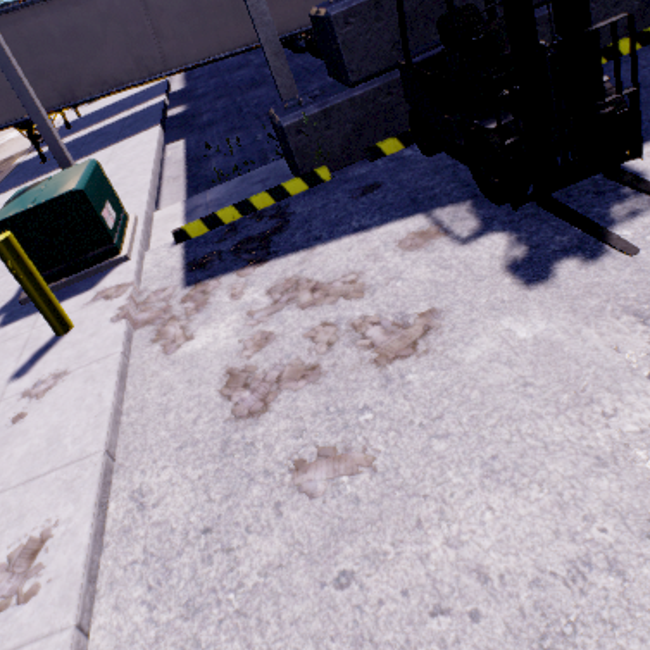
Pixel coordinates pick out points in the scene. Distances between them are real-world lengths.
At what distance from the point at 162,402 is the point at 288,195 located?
353 cm

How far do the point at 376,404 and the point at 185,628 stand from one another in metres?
1.66

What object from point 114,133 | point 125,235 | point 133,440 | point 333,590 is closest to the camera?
point 333,590

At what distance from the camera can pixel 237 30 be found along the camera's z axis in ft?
45.9

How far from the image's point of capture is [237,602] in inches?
117

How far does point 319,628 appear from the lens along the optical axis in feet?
9.01

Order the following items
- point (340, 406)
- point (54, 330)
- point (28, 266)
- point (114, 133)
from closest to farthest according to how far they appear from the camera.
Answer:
point (340, 406), point (28, 266), point (54, 330), point (114, 133)

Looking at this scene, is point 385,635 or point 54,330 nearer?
point 385,635

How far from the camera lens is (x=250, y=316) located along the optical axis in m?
5.04

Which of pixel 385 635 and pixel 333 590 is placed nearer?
pixel 385 635

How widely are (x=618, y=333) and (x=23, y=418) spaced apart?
457 cm

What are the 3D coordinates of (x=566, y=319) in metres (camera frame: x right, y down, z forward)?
(1.56, -0.06, 3.78)

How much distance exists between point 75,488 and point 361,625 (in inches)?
85.0

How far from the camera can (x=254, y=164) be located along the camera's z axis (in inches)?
399

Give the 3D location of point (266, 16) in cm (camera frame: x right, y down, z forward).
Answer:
(-79, -417, 696)

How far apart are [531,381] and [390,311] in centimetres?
128

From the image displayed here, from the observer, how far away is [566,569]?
104 inches

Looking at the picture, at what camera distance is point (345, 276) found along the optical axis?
16.6 feet

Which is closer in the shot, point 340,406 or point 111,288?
point 340,406

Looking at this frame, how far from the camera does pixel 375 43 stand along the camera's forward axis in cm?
655

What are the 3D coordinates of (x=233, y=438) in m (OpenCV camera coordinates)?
(-0.65, 0.76, 3.89)

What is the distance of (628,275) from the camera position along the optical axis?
3922 millimetres

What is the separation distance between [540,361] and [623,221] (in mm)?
1620
